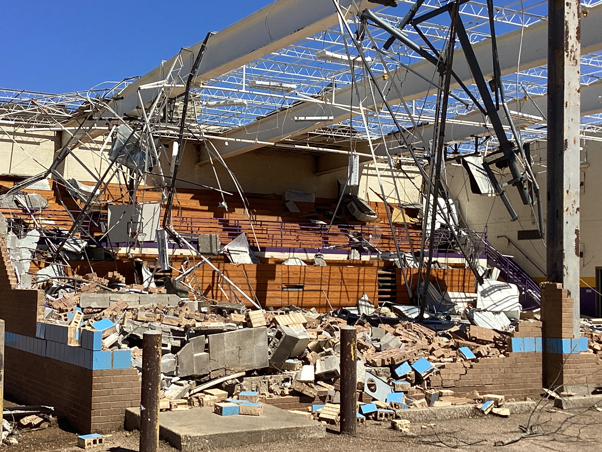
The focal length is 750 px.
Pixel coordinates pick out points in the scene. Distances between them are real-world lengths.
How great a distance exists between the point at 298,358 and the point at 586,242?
22785 millimetres

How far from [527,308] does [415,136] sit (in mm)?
8728

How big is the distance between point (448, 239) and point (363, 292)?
150 inches

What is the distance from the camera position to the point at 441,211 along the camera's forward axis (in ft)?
53.2

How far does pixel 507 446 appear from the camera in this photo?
9.25m

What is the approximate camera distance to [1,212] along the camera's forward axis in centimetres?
2340

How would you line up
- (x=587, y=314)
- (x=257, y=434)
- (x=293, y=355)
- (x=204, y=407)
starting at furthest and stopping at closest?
(x=587, y=314) → (x=293, y=355) → (x=204, y=407) → (x=257, y=434)

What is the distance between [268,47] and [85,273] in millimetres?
9590

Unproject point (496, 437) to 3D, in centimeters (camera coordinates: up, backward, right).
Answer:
(-272, -972, 251)

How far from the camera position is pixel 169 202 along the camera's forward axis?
793 inches

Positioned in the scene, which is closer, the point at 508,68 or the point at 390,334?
the point at 390,334

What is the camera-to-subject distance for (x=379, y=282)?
29031 mm

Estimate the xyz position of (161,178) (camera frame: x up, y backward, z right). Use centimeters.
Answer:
(156, -2484, -461)

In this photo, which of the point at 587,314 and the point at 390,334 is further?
the point at 587,314

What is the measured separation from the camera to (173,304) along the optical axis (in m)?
16.6

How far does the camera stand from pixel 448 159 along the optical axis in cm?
2510

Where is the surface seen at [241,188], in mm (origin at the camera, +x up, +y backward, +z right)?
(1826, -37125, -2963)

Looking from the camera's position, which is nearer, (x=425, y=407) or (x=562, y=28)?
(x=425, y=407)

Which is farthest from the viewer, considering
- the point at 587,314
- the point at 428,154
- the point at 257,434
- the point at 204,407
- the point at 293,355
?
the point at 587,314

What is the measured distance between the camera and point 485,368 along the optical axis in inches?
480

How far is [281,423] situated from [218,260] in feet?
56.7

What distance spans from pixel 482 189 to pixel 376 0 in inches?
511

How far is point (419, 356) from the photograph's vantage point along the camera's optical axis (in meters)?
12.7
